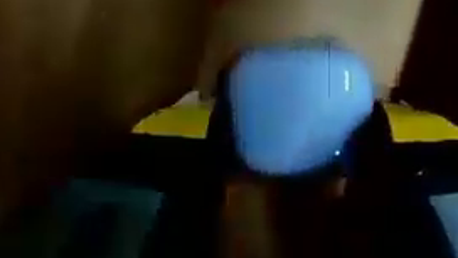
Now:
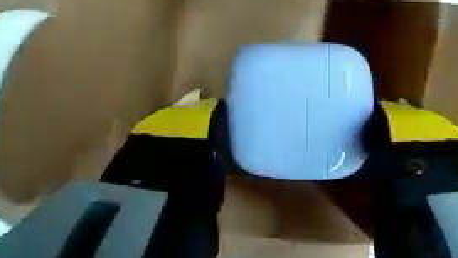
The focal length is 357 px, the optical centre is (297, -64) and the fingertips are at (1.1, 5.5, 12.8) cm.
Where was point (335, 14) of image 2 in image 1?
[434, 0]
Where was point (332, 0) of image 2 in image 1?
out of view
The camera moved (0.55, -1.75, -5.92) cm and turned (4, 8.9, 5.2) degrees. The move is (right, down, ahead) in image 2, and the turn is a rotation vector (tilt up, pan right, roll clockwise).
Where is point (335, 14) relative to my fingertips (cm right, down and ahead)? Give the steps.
Same point in image 1: (434, 0)
Lens distortion: too large to triangulate
Depth by eye ≈ 18.4 cm
Right of the camera = (x - centre x) · depth / focal length = (335 - 297) · 18.4 / 357 = 2.0 cm
Down from the camera = (y - centre y) · depth / focal length = (14 - (-64)) · 18.4 / 357 = 4.0 cm
From the fingertips = (right, down, depth) - fingertips = (2.0, 4.0, 18.4) - (1.1, 5.5, 12.8) = (0.9, -1.5, 5.6) cm
Is that point where the fingertips would close? no
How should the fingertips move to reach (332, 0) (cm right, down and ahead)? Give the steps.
Same point in image 1: out of view, so can't triangulate
Depth by eye ≈ 18.5 cm
Right of the camera = (x - centre x) · depth / focal length = (332 - 297) · 18.5 / 357 = 1.8 cm
Down from the camera = (y - centre y) · depth / focal length = (0 - (-64)) · 18.5 / 357 = 3.3 cm
From the fingertips = (right, down, depth) - fingertips = (1.8, 3.3, 18.5) - (1.1, 5.5, 12.8) = (0.7, -2.2, 5.7) cm
Is that point where the fingertips would close? no
